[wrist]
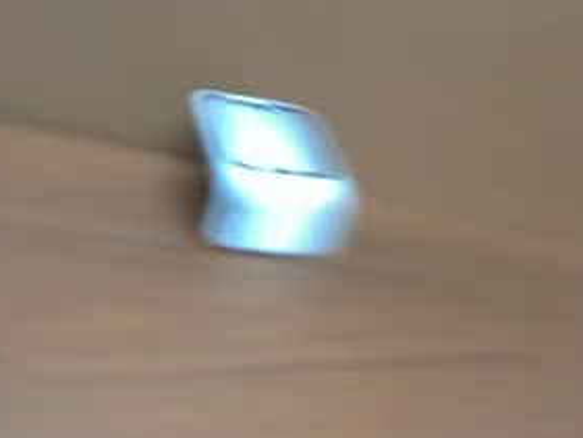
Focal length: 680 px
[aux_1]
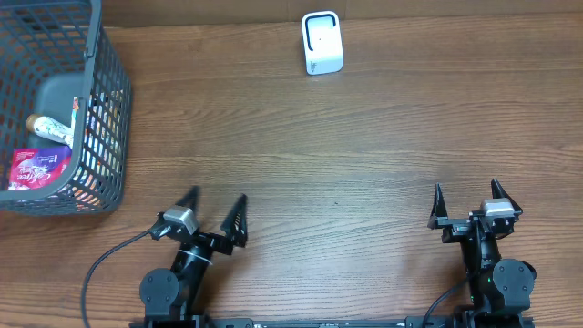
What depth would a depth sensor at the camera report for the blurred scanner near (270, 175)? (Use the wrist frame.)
about 51.5 cm
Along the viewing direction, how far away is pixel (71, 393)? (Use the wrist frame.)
about 34.2 cm
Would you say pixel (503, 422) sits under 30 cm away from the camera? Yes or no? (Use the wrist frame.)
no
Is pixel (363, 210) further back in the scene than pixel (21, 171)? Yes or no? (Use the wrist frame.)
yes
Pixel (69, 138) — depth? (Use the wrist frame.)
about 58.7 cm
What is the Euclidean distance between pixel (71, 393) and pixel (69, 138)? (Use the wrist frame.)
about 30.6 cm
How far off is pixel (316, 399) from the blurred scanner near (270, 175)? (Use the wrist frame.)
about 17.8 cm
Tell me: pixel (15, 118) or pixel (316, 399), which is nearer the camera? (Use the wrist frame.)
pixel (316, 399)
